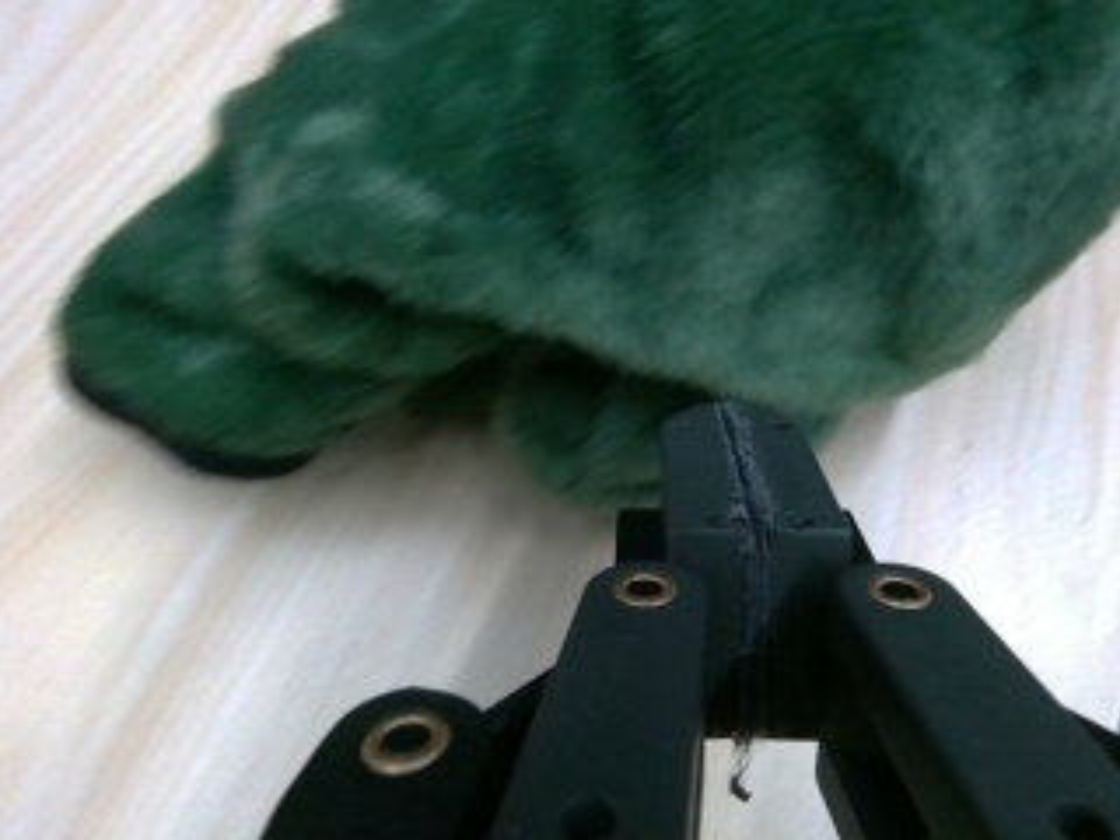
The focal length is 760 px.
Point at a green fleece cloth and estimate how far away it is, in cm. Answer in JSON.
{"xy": [558, 218], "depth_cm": 10.3}
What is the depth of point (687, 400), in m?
0.109
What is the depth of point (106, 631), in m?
0.134
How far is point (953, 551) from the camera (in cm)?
15.0
